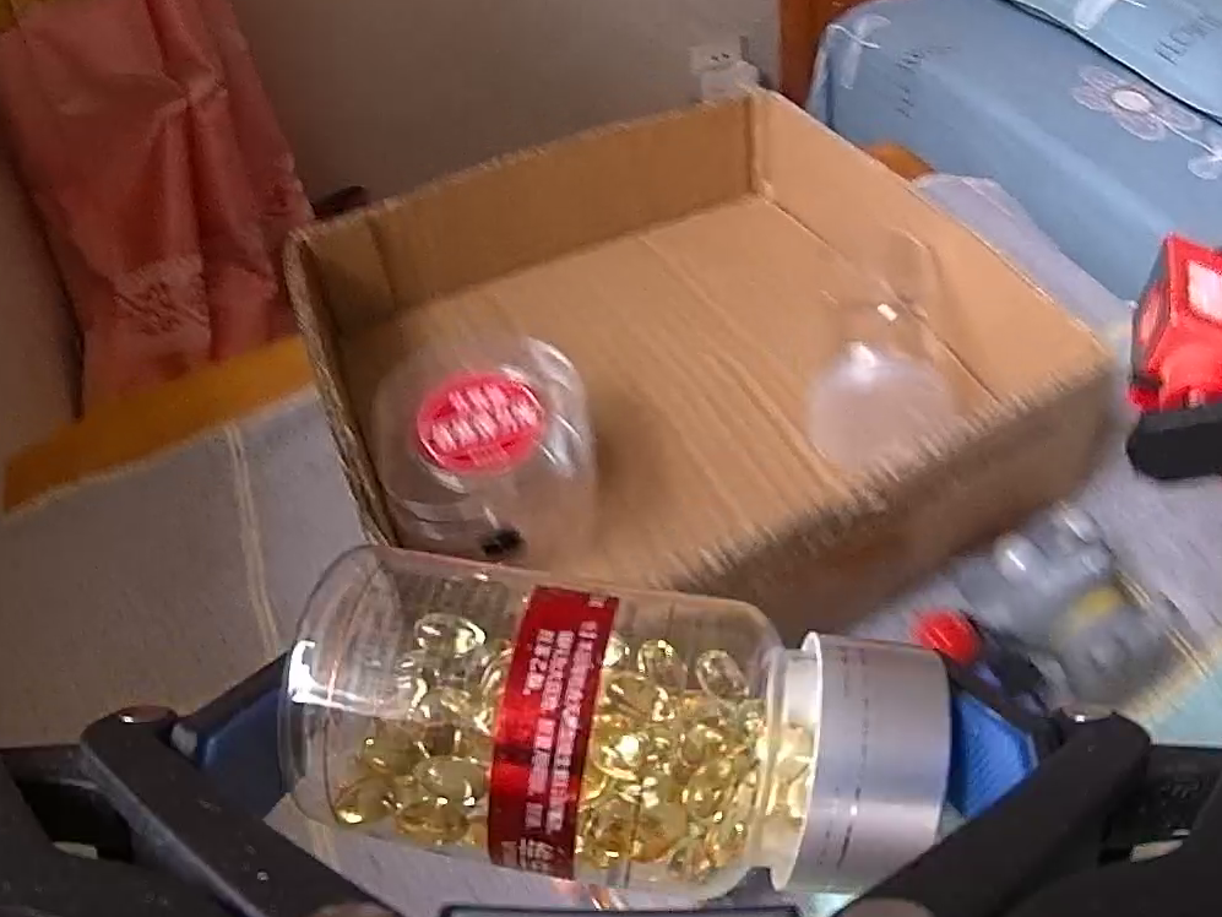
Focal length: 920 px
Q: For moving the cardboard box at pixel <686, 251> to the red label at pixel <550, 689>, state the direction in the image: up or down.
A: Down.
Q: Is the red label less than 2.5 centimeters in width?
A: Yes.
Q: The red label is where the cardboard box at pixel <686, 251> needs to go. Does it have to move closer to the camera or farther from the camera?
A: Closer.
